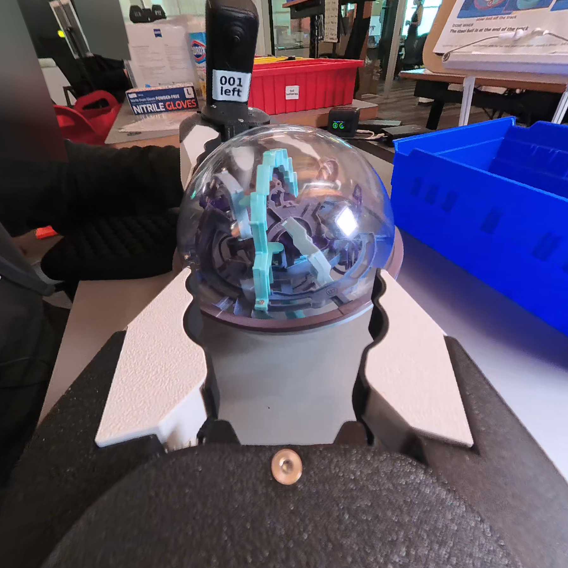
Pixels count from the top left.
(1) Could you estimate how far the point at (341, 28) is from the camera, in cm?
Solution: The depth is 316.5 cm.
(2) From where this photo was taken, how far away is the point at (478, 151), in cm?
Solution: 36.1 cm, roughly.
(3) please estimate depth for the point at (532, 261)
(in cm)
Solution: It's 21.4 cm away.
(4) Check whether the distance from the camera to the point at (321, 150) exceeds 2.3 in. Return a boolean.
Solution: True
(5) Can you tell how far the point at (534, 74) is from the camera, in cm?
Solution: The point at (534, 74) sits about 34.1 cm away.
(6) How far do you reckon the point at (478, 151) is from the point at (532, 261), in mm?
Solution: That's roughly 234 mm.
